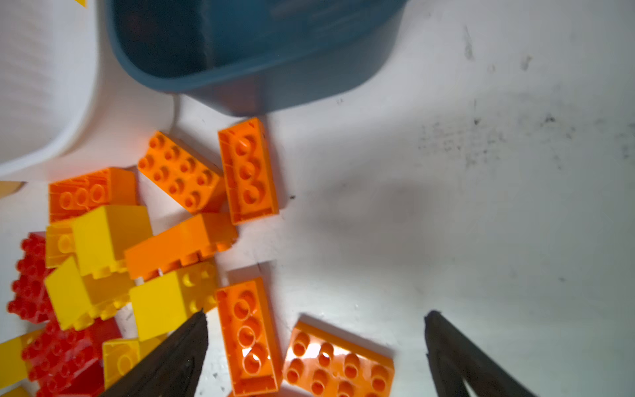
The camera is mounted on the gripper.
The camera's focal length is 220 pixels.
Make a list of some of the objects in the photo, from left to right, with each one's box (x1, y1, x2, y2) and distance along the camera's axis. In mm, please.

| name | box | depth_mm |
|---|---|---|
| red toy brick | [22, 319, 121, 397] | 170 |
| yellow toy brick | [44, 257, 134, 331] | 155 |
| yellow toy brick | [45, 220, 75, 268] | 176 |
| orange toy brick | [49, 168, 137, 223] | 177 |
| yellow toy brick | [72, 205, 152, 279] | 154 |
| yellow toy brick | [103, 335, 167, 389] | 157 |
| orange toy brick | [125, 213, 238, 281] | 138 |
| yellow toy brick | [130, 259, 217, 341] | 140 |
| orange toy brick | [138, 132, 226, 214] | 151 |
| orange toy brick | [216, 278, 281, 397] | 149 |
| orange toy brick | [218, 118, 279, 224] | 156 |
| orange toy brick | [283, 322, 394, 397] | 134 |

